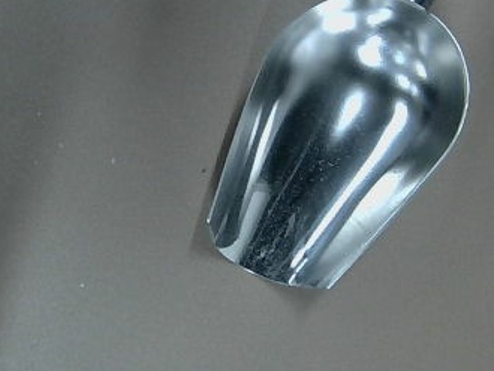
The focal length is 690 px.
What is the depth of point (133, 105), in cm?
34.7
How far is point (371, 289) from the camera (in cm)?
35.6
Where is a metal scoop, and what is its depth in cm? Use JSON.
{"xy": [357, 106], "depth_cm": 32.8}
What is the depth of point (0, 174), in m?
0.340
